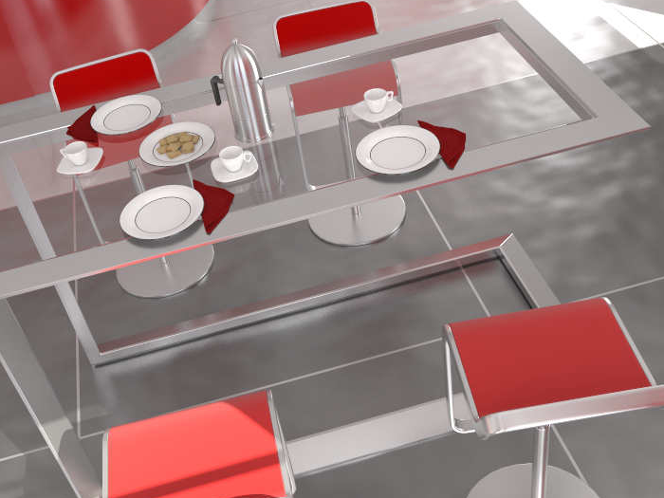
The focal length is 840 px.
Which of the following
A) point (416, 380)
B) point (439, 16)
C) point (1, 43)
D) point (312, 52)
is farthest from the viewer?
point (439, 16)

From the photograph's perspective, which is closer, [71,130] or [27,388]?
[27,388]

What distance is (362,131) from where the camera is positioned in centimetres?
225

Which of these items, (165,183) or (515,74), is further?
(515,74)

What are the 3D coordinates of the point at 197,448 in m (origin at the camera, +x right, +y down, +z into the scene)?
(-0.30, 0.44, 1.86)

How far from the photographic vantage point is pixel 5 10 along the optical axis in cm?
424

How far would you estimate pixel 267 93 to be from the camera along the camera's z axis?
2468 mm

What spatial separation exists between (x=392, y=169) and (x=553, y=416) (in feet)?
2.39

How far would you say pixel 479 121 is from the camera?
87.2 inches

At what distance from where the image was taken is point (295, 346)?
3.06 meters

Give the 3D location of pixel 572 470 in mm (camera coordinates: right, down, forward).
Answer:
(714, 657, 2554)

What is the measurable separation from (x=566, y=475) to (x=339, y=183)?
3.79ft

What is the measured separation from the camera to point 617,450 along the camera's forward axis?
259 cm

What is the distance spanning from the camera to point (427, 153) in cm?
213

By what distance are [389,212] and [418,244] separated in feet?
0.75

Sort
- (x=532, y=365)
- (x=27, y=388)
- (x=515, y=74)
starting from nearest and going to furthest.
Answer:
(x=532, y=365) < (x=27, y=388) < (x=515, y=74)

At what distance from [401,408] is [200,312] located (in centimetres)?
91

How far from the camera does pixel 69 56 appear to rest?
4.50 metres

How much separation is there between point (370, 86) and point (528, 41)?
0.50 meters

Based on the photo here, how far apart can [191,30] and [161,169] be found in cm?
309

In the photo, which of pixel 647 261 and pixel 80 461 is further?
pixel 647 261

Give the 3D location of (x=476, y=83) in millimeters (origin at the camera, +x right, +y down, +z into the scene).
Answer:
(404, -464, 2360)

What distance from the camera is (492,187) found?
3.60 m
